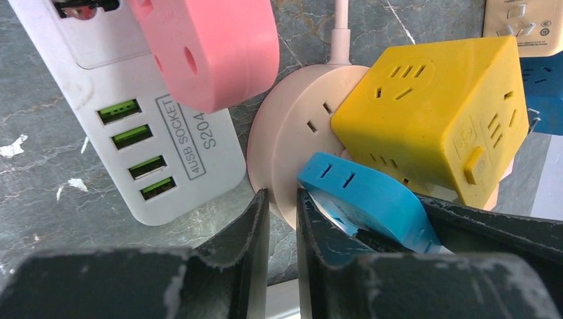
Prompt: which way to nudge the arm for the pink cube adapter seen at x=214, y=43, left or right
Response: It's left for the pink cube adapter seen at x=214, y=43.

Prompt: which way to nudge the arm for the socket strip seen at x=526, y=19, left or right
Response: It's right for the socket strip seen at x=526, y=19.

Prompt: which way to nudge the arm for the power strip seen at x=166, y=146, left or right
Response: It's left for the power strip seen at x=166, y=146.

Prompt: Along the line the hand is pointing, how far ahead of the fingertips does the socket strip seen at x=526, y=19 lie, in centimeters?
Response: 14.7 centimeters forward.

